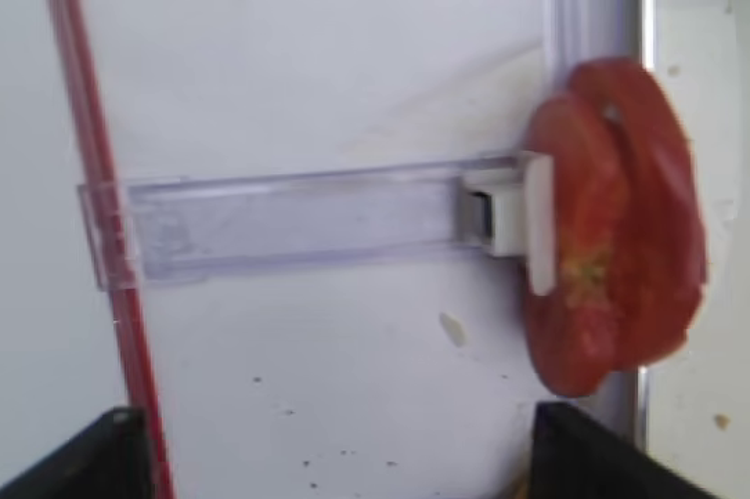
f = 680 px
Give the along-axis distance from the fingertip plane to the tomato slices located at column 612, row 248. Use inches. 3.2 inches.
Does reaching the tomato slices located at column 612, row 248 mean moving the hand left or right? Right.
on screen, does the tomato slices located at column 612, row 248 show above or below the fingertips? Above.
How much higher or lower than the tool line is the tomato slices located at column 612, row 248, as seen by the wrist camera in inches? 0.5 inches up.
